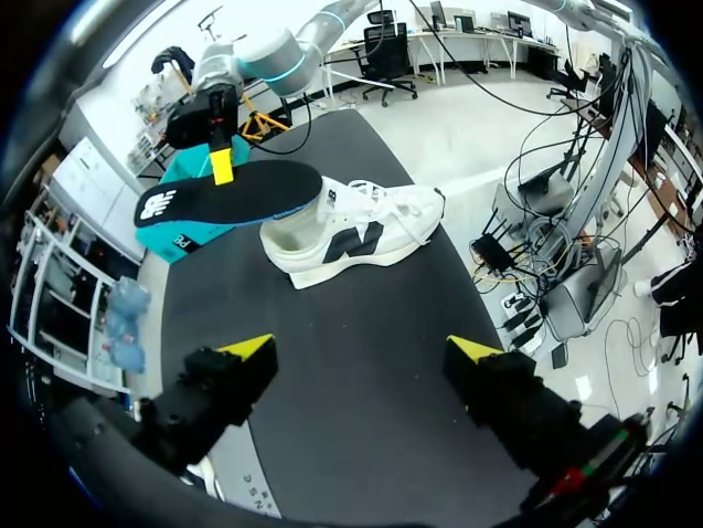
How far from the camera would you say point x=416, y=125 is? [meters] 1.765 meters
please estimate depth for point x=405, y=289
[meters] 0.338 meters
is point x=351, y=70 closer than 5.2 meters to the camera Yes
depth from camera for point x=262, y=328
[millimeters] 372 millimeters
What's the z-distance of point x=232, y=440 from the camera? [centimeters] 24.8 centimeters
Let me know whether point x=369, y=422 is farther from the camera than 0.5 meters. No
